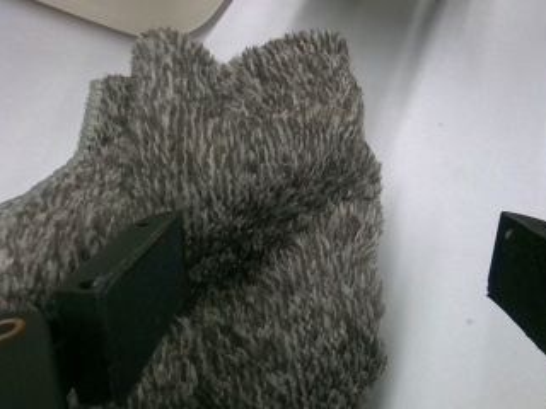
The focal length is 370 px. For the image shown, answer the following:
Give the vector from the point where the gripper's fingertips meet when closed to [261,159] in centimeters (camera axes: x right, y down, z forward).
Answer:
(-2.3, -2.1, -0.3)

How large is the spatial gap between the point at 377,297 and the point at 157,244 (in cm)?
6.8

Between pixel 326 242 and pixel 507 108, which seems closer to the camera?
pixel 326 242

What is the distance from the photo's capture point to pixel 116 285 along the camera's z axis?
6.6 centimetres

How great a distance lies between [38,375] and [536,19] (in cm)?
27.6

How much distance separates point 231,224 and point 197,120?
0.034 metres

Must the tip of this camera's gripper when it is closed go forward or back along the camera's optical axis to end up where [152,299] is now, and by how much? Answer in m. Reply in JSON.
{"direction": "back", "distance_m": 0.035}

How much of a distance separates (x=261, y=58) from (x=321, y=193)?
0.176 ft

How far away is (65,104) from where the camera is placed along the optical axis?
0.176 meters

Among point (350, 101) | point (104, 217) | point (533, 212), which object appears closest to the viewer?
point (104, 217)

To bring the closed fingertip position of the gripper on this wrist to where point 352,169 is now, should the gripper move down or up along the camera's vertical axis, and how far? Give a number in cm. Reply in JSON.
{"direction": "up", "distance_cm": 2.0}

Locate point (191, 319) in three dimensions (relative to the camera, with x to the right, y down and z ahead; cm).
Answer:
(-2.4, 3.4, 11.2)

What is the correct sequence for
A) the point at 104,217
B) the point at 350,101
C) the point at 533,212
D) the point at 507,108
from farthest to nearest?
the point at 507,108 → the point at 533,212 → the point at 350,101 → the point at 104,217

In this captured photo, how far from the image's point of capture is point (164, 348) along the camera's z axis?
10.7 centimetres

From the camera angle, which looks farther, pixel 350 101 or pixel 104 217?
pixel 350 101

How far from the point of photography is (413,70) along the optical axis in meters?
0.188

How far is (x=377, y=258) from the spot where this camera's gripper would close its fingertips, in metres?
0.049

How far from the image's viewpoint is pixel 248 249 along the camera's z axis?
0.376ft

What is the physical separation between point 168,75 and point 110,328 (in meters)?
0.083

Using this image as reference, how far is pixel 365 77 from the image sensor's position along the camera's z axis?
7.31 inches

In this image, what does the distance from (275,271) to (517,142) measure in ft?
0.468

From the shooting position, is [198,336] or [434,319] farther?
[434,319]

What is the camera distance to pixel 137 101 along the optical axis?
0.118 meters

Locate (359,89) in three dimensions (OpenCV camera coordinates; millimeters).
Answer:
(32, -42, 134)

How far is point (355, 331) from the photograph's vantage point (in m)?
0.105

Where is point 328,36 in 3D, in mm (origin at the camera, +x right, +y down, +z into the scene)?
(20, -61, 134)

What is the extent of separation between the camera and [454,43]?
0.643 ft
